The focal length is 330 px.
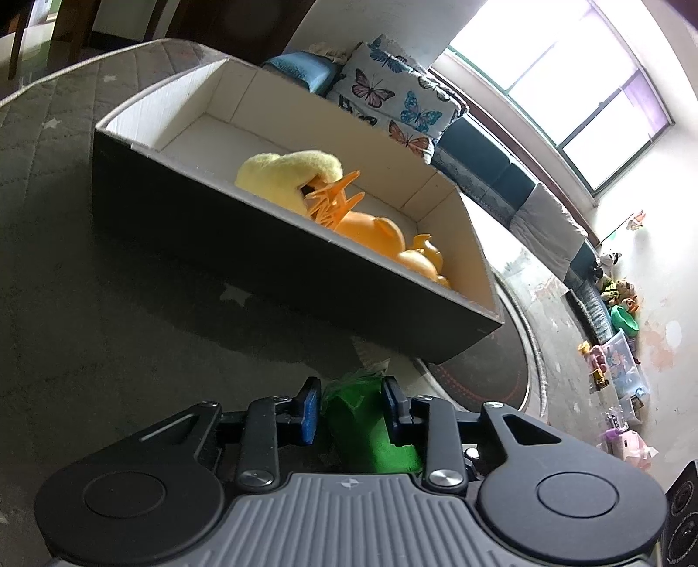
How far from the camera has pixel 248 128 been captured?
27.9cm

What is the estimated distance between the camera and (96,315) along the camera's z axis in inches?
5.17

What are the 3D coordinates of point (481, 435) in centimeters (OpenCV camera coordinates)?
(4.0, 4.0, 9.0)

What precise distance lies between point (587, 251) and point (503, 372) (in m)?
2.313

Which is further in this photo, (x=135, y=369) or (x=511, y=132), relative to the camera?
(x=511, y=132)

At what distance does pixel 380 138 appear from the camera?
0.948 ft

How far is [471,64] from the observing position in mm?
1844

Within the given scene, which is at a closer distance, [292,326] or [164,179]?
[164,179]

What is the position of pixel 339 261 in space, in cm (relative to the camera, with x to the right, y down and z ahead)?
(-0.6, -2.3, 16.5)

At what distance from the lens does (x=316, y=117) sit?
273 millimetres

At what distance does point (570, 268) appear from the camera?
198.7cm

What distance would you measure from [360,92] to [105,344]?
1554mm

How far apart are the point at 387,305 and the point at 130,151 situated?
0.166 metres

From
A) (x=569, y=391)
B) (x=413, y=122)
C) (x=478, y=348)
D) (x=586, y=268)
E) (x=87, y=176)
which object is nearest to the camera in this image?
(x=87, y=176)

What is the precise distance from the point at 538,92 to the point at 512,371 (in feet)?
9.077

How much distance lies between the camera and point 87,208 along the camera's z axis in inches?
6.05

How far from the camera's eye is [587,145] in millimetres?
2061

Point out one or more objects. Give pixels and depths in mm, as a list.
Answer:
- quilted table (87, 305): 130 mm
- plush chick (288, 175): 182 mm
